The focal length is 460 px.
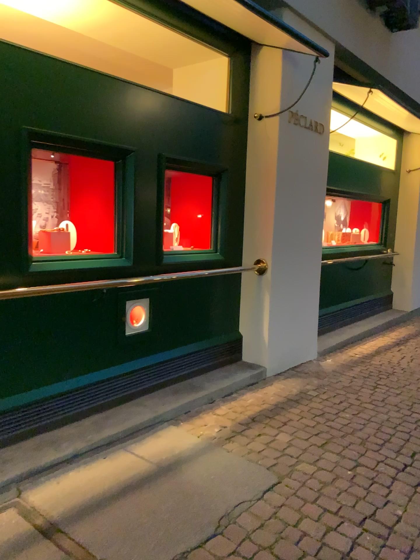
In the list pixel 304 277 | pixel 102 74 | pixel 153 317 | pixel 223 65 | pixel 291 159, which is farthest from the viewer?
pixel 304 277

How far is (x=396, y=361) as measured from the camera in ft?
15.8

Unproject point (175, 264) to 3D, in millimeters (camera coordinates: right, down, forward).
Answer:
(-265, -71, 3564)

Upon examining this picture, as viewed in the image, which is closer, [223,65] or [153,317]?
[153,317]

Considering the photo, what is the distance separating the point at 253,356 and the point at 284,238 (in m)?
1.11

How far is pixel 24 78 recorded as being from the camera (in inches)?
95.1

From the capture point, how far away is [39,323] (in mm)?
2652

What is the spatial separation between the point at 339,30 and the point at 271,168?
1.88m

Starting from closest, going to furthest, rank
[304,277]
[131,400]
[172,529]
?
1. [172,529]
2. [131,400]
3. [304,277]

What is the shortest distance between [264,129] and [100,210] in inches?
63.5

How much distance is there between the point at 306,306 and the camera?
4.67 m

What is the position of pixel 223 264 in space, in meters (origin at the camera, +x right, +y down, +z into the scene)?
(0.12, -0.08, 3.99)

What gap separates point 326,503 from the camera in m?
2.29

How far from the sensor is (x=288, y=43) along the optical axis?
10.6 ft

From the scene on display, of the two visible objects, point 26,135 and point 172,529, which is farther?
point 26,135

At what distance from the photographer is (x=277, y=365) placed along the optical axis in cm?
423

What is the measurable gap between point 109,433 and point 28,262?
112 cm

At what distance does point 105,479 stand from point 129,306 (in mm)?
1183

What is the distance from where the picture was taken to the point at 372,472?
8.55 ft

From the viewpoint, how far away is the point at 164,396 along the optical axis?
3.34m

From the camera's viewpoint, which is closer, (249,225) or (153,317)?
(153,317)

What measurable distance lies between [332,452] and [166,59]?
330cm

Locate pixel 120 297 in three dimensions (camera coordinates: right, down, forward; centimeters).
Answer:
(-61, 16, 314)
